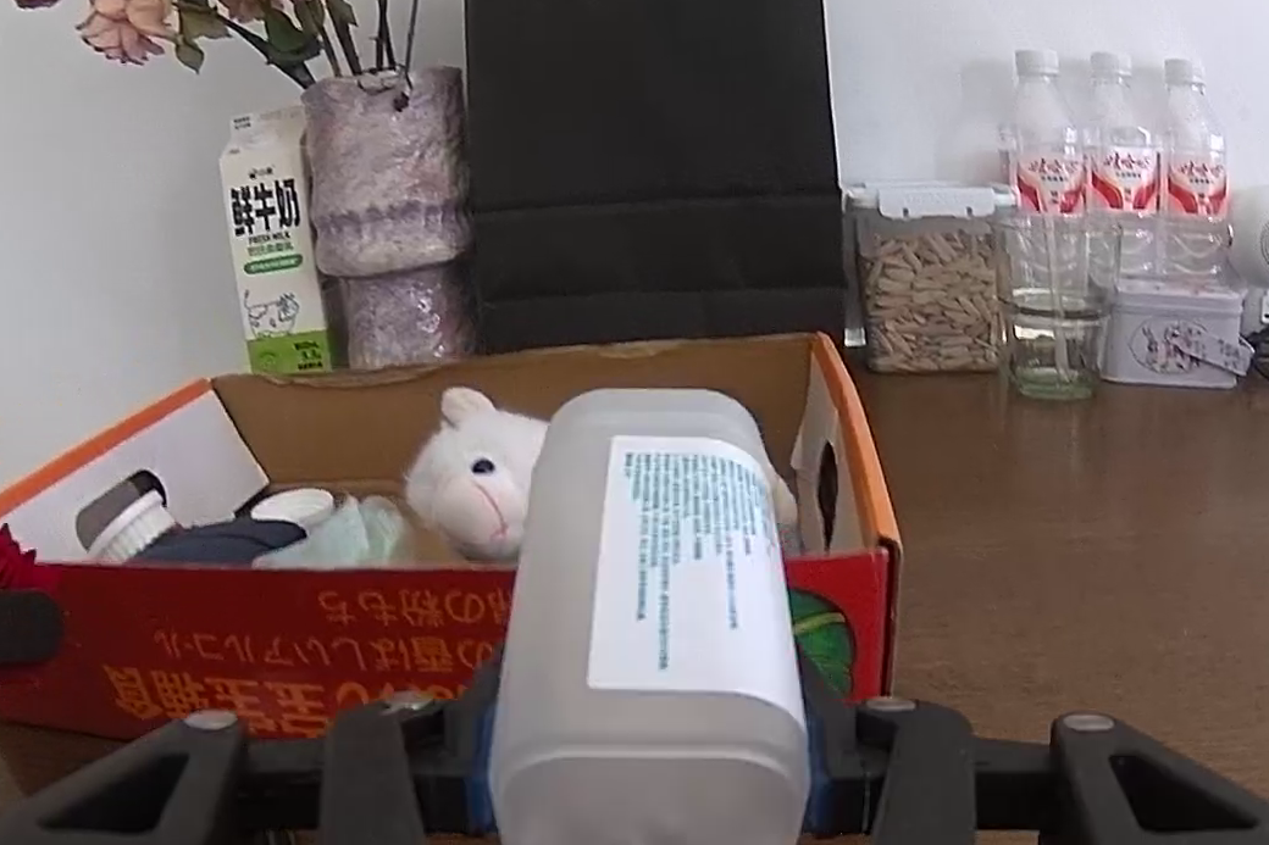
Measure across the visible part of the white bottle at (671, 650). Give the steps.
Physical span ≈ 3.2 cm
Opposite edges: (505, 650), (793, 650)
Span in pixels = 793 − 505 = 288 px
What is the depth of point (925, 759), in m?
0.083
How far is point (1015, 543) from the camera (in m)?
0.357
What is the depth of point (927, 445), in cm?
47.6
